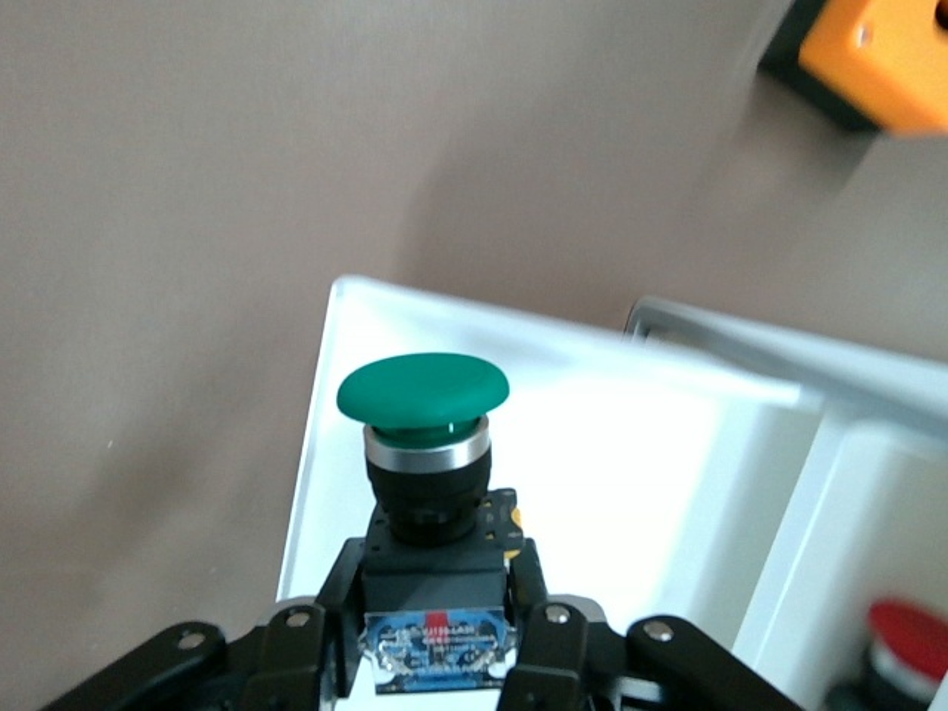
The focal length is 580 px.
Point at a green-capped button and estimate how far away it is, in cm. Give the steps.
Position in the image: (419, 399)
Endpoints: (336, 399), (502, 399)
Size in pixels = 502 - 336 = 166 px
Real size ≈ 3.6 cm
Distance from the camera = focal length · real size / size in pixels = 580 · 3.6 / 166 = 12.6 cm
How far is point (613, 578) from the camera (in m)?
0.315
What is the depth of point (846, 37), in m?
0.251
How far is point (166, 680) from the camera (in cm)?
9.7
